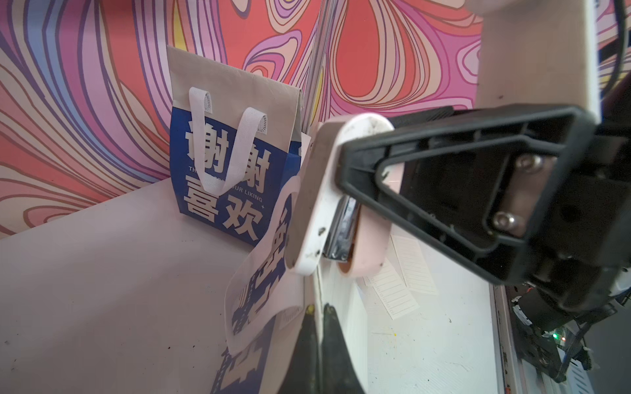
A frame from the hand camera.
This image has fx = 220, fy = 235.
- the bag seen at (235,115) width, estimated: 206 mm
- the bag seen at (235,115) depth value: 307 mm
- the lined white receipt seen at (395,296) distance from the bag seen at (235,115): 396 mm
- the lined white receipt seen at (395,296) depth estimate: 410 mm
